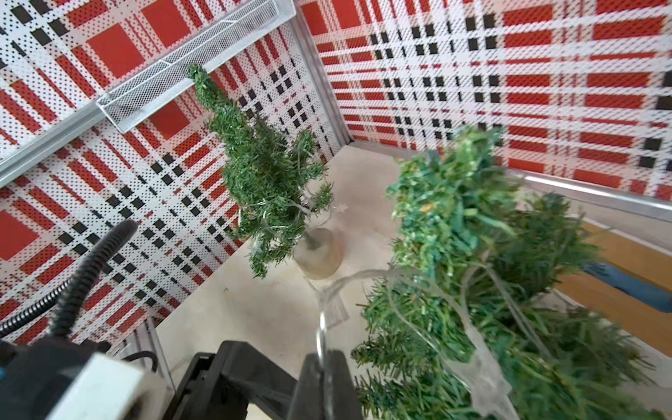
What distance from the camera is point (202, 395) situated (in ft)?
0.529

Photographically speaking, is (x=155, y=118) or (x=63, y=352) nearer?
(x=63, y=352)

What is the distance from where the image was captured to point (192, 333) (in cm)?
65.2

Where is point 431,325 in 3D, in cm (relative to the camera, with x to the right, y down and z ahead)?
(6.0, 6.9, 19.3)

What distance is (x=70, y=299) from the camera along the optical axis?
13.3cm

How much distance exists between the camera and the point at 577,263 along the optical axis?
198mm

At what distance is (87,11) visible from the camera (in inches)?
20.60

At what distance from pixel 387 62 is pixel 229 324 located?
2.151 feet

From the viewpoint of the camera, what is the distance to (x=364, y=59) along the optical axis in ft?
2.426

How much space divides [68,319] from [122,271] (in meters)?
0.679

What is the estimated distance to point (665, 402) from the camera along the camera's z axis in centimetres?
33.8

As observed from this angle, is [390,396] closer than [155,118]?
Yes

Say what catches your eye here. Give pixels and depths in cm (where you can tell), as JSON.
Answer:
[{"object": "string", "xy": [324, 320]}, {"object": "white box", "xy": [638, 270], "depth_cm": 37.8}]

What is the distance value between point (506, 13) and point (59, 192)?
0.864 meters

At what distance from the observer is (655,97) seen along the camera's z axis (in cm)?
43.9

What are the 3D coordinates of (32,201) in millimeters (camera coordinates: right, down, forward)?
(-584, -15, 542)

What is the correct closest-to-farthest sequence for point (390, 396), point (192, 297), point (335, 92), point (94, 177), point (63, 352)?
point (63, 352) → point (390, 396) → point (94, 177) → point (192, 297) → point (335, 92)

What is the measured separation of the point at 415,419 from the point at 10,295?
2.574 feet
